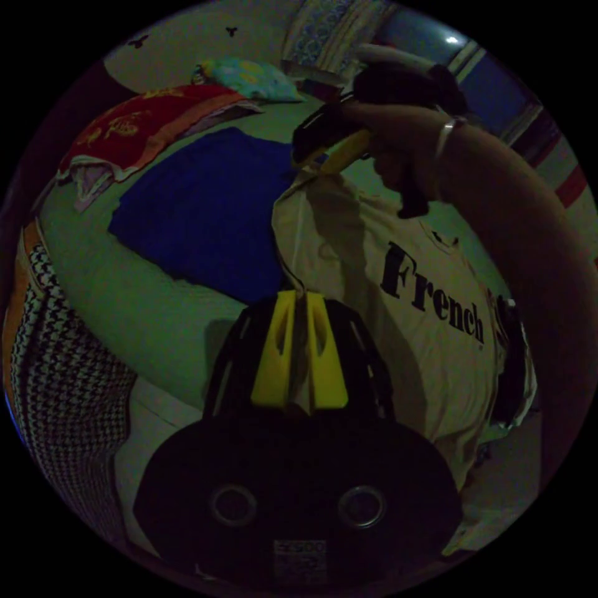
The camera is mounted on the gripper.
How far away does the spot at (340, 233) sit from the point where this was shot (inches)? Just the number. 10.3
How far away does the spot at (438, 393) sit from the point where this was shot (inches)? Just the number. 10.4
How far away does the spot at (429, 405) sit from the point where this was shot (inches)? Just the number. 9.9
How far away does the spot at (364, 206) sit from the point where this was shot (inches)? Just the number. 11.5
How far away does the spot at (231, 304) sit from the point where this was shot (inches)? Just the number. 8.5
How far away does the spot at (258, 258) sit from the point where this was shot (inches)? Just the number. 8.4
